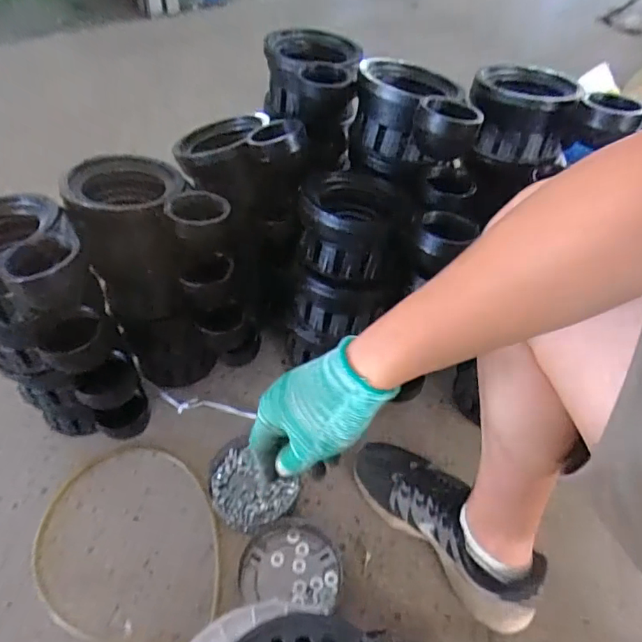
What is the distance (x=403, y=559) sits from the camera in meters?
0.66

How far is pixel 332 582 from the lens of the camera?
62.4 cm

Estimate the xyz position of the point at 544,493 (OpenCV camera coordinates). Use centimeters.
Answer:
(23.8, 18.3, 50.6)

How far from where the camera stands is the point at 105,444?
0.72m

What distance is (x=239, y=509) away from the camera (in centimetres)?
66.9

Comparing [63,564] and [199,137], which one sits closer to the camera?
[63,564]

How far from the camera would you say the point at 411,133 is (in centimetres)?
61.6

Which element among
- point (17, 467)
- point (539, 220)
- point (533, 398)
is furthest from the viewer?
point (17, 467)

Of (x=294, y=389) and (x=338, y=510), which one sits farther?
(x=338, y=510)

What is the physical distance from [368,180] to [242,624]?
53.6 centimetres

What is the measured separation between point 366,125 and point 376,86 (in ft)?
0.20

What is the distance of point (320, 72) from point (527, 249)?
469 millimetres

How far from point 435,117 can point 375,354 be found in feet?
1.06

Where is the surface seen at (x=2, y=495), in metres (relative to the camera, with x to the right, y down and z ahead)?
(-0.453, 0.249, 0.677)

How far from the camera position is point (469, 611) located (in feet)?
2.00

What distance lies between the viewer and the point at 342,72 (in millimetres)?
638

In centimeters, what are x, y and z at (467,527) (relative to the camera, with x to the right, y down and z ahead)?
(17.7, 25.0, 57.7)

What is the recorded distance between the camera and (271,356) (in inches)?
32.65

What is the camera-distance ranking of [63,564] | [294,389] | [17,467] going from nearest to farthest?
[294,389], [63,564], [17,467]

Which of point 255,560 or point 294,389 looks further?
point 255,560

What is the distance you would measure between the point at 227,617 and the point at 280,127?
57.1 centimetres

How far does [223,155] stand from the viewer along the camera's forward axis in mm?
643

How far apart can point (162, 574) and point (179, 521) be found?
6.9 centimetres
